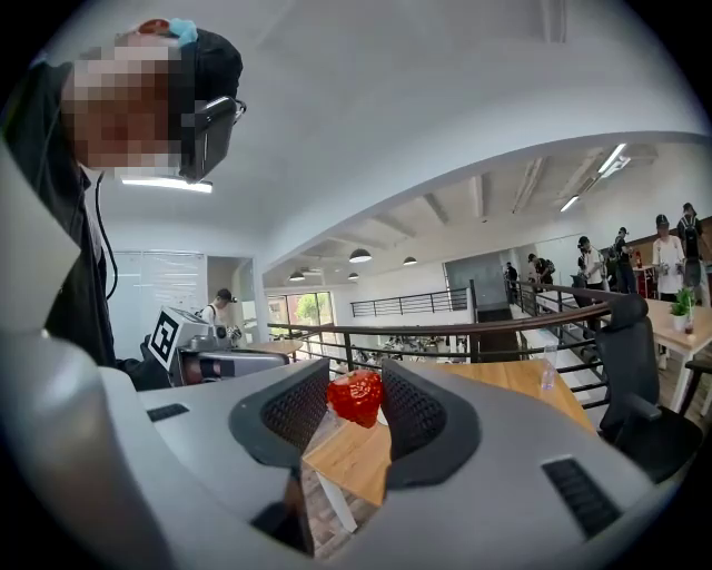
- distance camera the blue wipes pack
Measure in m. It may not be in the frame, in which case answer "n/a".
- n/a
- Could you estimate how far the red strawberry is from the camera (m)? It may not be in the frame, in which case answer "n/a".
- 0.13 m
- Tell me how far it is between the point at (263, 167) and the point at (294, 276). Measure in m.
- 3.42 m
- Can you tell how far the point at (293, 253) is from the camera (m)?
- 2.33 m
